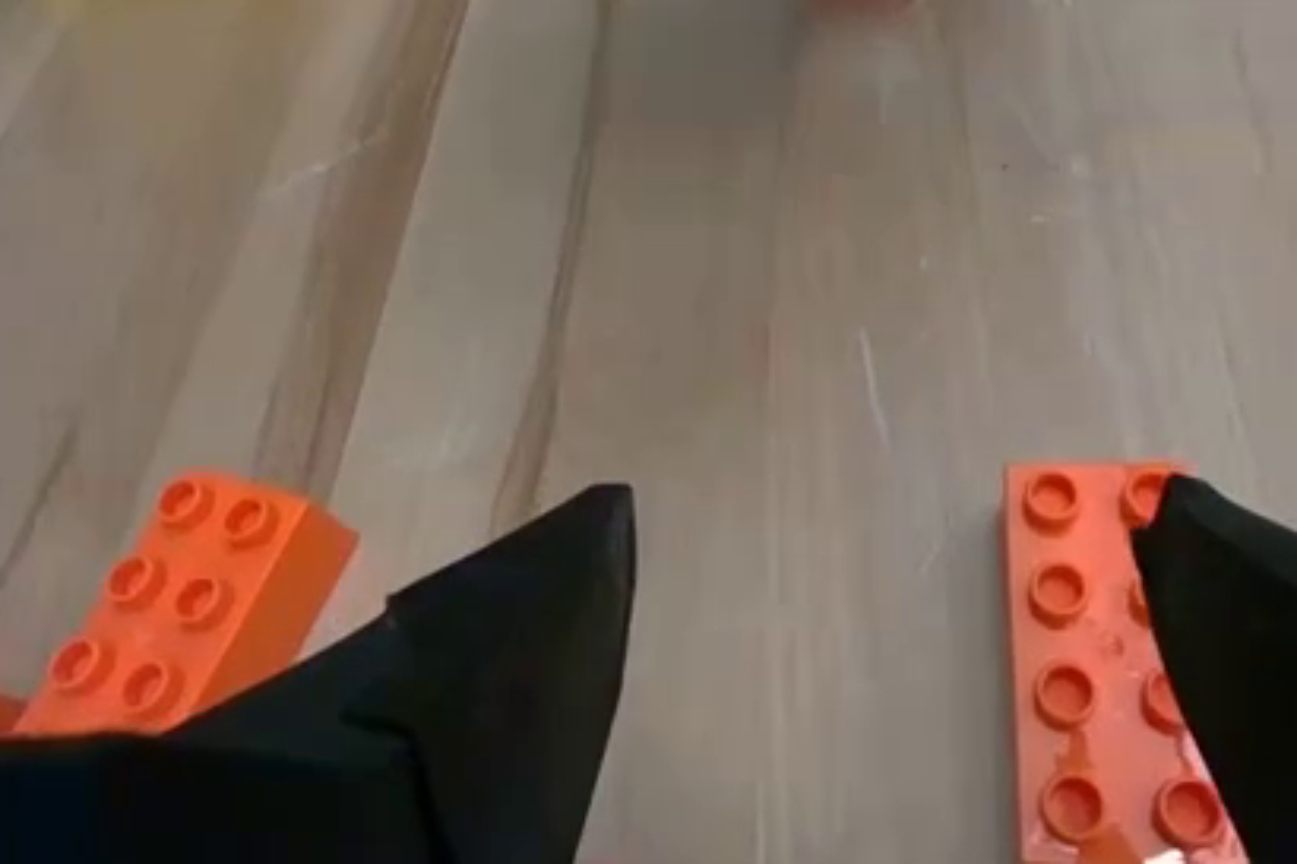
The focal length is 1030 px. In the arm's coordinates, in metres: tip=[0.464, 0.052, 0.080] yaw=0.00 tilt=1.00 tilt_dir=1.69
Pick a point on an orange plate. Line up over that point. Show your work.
Orange plate: at (1127, 672)
Spot straight below the gripper: (943, 730)
Offset right in the picture ~ 0.029 m
Offset up in the picture ~ 0.002 m
Picture right, in the arm's axes = (cos(yaw), sin(yaw)) = (cos(0.00), sin(0.00)) = (1.000, 0.000)
Picture up, in the arm's axes = (-sin(yaw), cos(yaw)) = (0.000, 1.000)
Move = offset right * picture right + offset up * picture up = 0.029 * (1.000, 0.000) + 0.002 * (0.000, 1.000) = (0.029, 0.002) m
Goal = tip + move = (0.464, 0.052) + (0.029, 0.002) = (0.493, 0.054) m
Distance to move = sqrt(0.029**2 + 0.002**2) = 0.029 m
Already lined up (within 0.02 m)? 0.029 >= 0.02, so no
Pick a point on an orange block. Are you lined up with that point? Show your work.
Orange block: at (194, 596)
Spot straight below the gripper: (943, 730)
Offset right in the picture ~ -0.133 m
Offset up in the picture ~ 0.022 m
Picture right, in the arm's axes = (cos(yaw), sin(yaw)) = (cos(0.00), sin(0.00)) = (1.000, 0.000)
Picture up, in the arm's axes = (-sin(yaw), cos(yaw)) = (0.000, 1.000)
Move = offset right * picture right + offset up * picture up = -0.133 * (1.000, 0.000) + 0.022 * (0.000, 1.000) = (-0.133, 0.022) m
Goal = tip + move = (0.464, 0.052) + (-0.133, 0.022) = (0.331, 0.074) m
Distance to move = sqrt((-0.133)**2 + 0.022**2) = 0.135 m
Lined up (within 0.02 m)? 0.135 >= 0.02, so no
